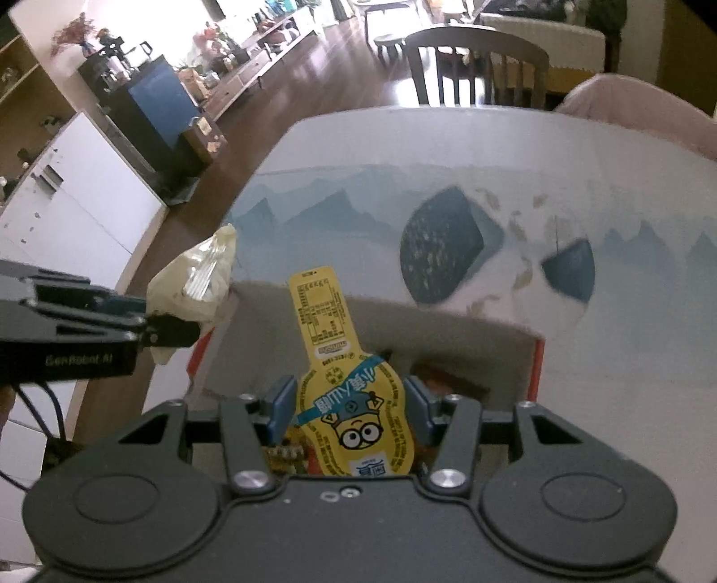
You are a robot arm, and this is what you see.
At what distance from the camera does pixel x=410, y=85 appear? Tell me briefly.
The depth is 199 cm.

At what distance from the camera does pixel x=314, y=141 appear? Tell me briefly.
The depth is 56 cm.

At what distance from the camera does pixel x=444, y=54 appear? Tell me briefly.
The depth is 184 cm.

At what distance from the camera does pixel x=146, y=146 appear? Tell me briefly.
The depth is 176 cm.

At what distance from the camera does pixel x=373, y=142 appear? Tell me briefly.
The depth is 51 cm.

